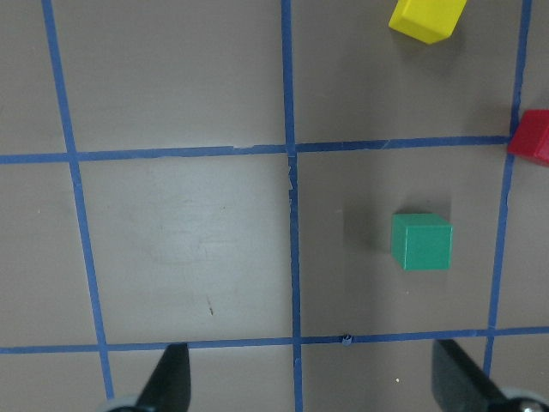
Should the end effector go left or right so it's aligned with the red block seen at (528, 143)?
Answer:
Right
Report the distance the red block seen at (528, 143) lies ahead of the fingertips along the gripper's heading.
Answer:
Around 9.5 in
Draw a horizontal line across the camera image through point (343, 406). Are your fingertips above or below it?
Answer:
Above
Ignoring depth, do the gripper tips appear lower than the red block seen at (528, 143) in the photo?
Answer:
Yes
